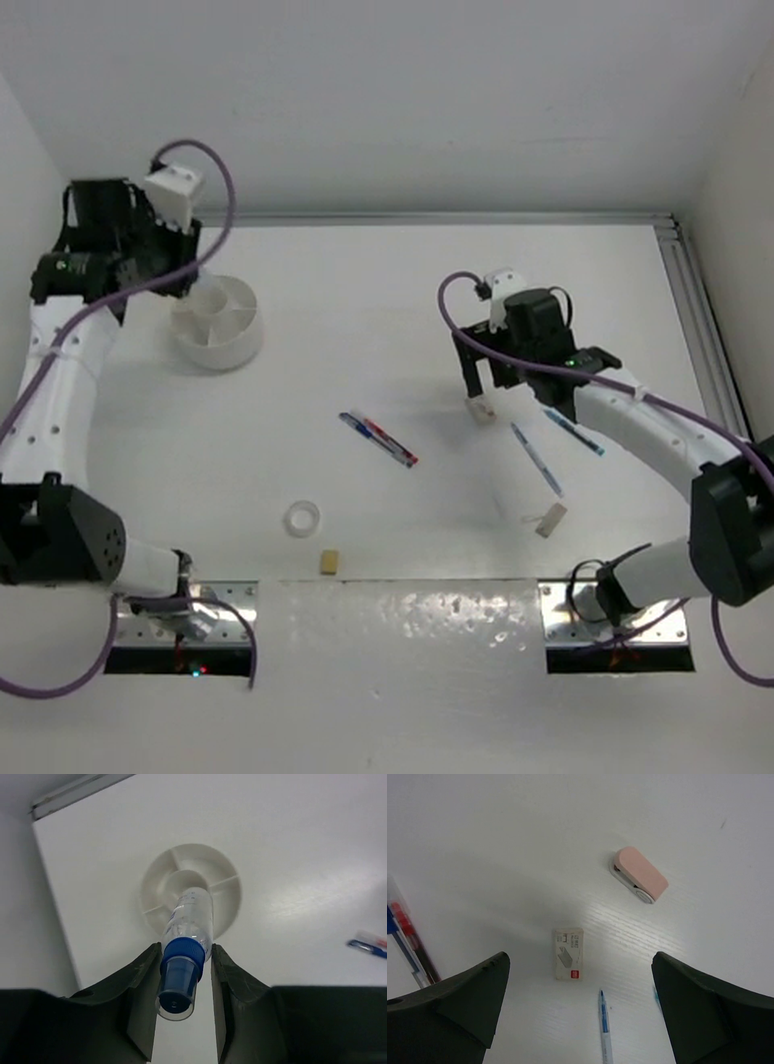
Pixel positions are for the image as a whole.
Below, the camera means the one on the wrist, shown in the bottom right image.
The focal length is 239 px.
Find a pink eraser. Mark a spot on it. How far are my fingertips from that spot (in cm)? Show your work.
Where the fingertips would meet: at (580, 958), depth ≈ 14.9 cm
Pink eraser: at (641, 875), depth ≈ 23.1 cm
Ahead = object depth - fingertip depth = 23.1 - 14.9 = 8.2 cm
Right of the fingertips ≈ 5.8 cm
Down from the fingertips ≈ -6.7 cm
Straight-line distance = sqrt(ahead^2 + right^2 + down^2) = sqrt(8.2^2 + 5.8^2 + (-6.7)^2) = 12.1 cm
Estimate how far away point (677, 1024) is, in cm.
11.1
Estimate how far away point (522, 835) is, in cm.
25.8
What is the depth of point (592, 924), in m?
0.26
